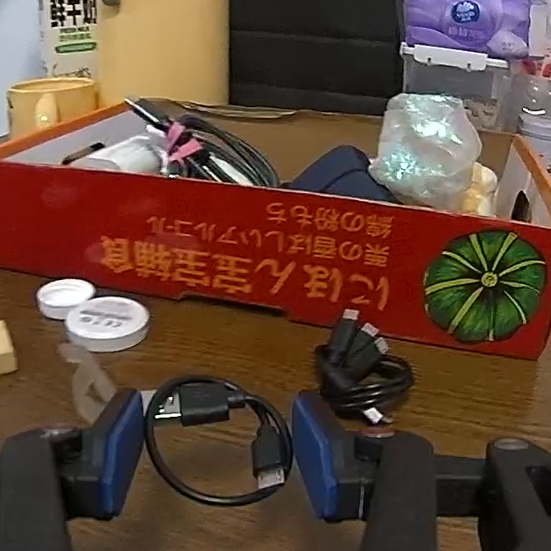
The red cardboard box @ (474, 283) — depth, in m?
Roughly 0.267 m from the viewpoint.
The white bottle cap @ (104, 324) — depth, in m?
Roughly 0.288 m from the viewpoint.
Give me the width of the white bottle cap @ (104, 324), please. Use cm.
4.1 cm, roughly.
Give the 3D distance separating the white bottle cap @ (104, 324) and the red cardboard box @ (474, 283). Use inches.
Roughly 6.9 in in a straight line.
